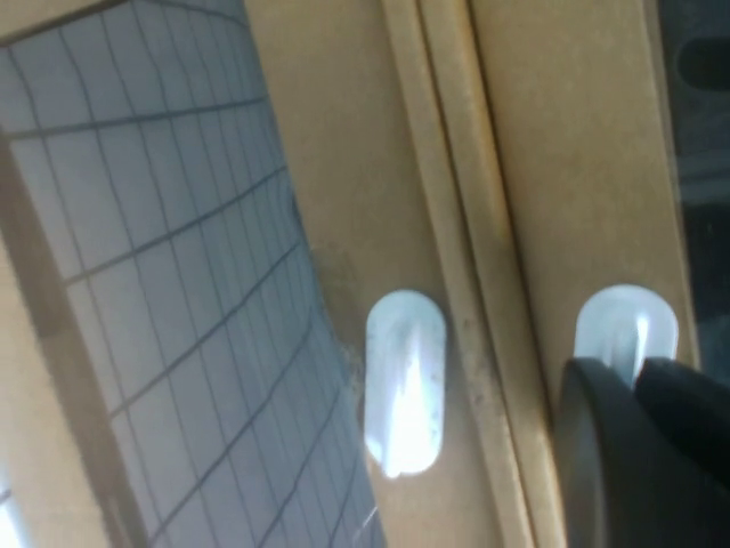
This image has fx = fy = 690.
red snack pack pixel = not found
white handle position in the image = [402, 381]
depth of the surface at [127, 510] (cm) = 18.4
